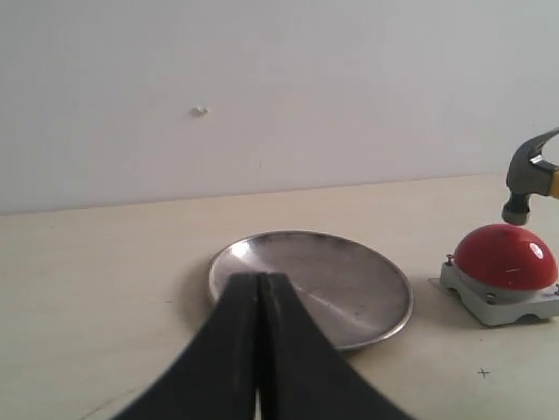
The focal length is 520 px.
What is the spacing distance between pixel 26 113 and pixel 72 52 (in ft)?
0.299

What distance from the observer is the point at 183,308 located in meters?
0.496

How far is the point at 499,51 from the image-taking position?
76.4 cm

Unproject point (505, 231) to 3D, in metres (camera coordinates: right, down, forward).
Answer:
(0.212, 0.020, 0.511)

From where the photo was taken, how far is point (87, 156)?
0.644 m

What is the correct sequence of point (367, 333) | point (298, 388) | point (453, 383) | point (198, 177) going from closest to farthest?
point (298, 388) < point (453, 383) < point (367, 333) < point (198, 177)

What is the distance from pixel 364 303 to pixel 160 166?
32.4 cm

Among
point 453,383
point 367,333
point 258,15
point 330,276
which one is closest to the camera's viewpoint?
point 453,383

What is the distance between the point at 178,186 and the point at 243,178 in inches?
3.57

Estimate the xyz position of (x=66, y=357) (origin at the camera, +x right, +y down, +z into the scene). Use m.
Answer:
(-0.172, 0.119, 0.430)

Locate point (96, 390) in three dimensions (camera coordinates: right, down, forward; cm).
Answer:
(-13.7, 13.5, 40.1)

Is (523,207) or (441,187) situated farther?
(441,187)

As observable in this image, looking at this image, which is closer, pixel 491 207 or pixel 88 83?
pixel 88 83

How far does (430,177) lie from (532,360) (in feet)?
1.337

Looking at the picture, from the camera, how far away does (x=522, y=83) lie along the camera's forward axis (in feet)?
2.635

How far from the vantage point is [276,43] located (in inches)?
25.73

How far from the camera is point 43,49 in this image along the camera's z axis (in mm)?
573

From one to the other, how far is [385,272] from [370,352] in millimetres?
115

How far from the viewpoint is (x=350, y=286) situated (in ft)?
1.784

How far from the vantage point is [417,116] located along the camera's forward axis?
30.37 inches

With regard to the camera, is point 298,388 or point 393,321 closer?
point 298,388

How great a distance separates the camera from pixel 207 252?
1.943 feet

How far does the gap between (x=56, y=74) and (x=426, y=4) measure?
47.9cm
